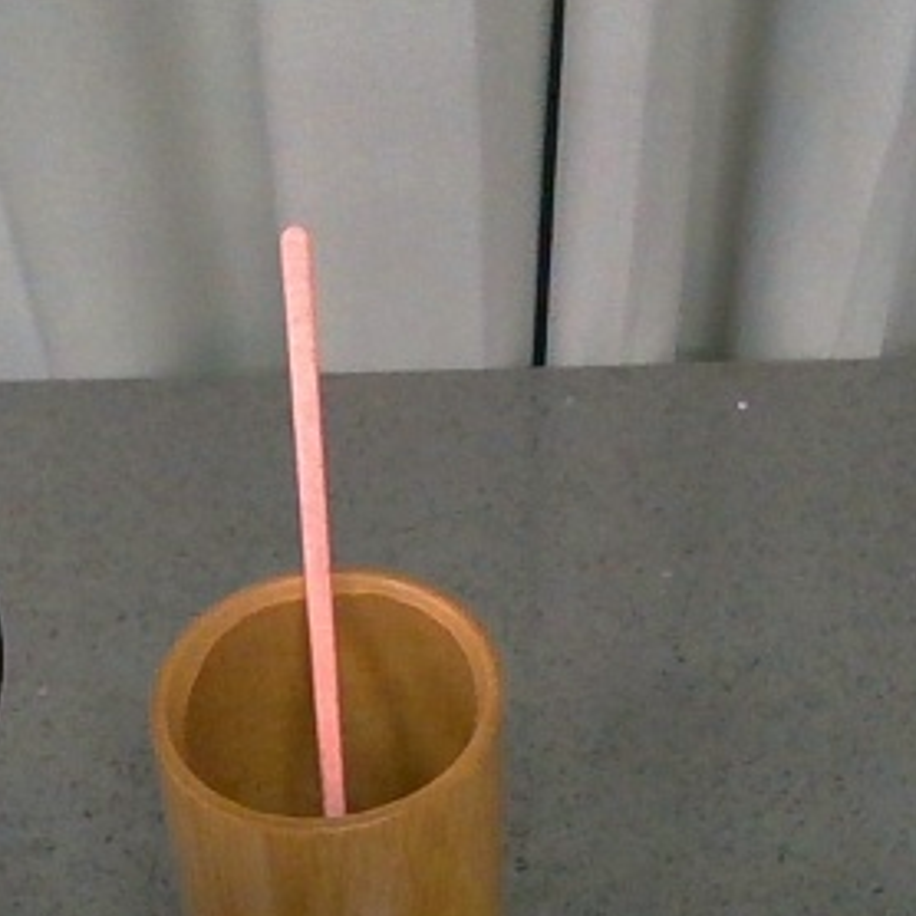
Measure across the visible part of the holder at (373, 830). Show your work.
True span ≈ 7.3 cm
Edge pixels: (169, 830), (499, 830)
Span in the image = 499 - 169 = 330 px
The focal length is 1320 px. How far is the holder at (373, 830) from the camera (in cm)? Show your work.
Depth = focal length * true span / span in the image = 1320 * 7.3 / 330 = 29.2 cm
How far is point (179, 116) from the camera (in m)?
0.626
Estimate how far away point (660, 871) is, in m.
0.403
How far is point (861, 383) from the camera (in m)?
0.652
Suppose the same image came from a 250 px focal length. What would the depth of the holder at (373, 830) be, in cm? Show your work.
Depth = focal length * true span / span in the image = 250 * 7.3 / 330 = 5.5 cm
